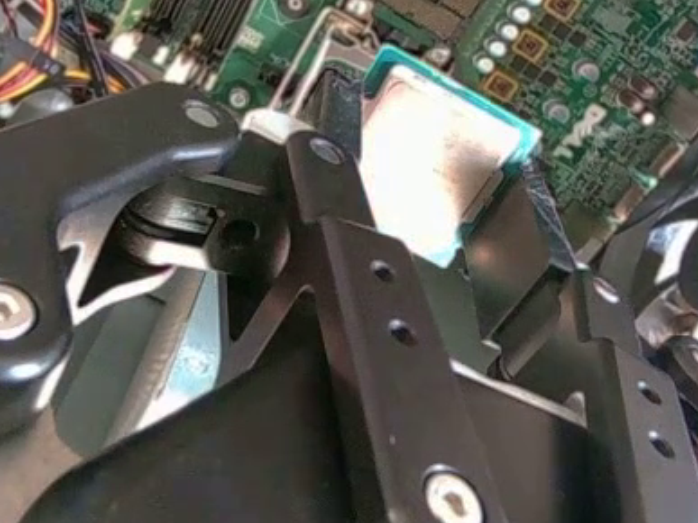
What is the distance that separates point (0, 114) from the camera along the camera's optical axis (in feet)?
0.869

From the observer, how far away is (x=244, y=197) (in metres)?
0.106

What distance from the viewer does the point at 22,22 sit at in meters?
0.258

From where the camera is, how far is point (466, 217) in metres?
0.154

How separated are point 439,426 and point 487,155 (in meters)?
0.087

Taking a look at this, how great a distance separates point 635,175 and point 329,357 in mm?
247

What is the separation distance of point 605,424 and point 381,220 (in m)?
0.076

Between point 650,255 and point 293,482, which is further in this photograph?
point 650,255

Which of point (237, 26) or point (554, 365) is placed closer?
point (554, 365)

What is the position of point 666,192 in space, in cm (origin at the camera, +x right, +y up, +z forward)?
(10.7, 2.3, 23.5)

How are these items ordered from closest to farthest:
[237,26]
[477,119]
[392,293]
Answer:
[392,293], [477,119], [237,26]

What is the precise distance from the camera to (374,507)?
6.3 cm

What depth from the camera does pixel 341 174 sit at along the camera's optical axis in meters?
0.107

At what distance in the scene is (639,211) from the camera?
0.789 feet

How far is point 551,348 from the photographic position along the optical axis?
11.5cm

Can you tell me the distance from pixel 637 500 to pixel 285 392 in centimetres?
3.9

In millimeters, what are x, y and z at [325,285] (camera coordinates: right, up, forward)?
(-3, -3, 84)
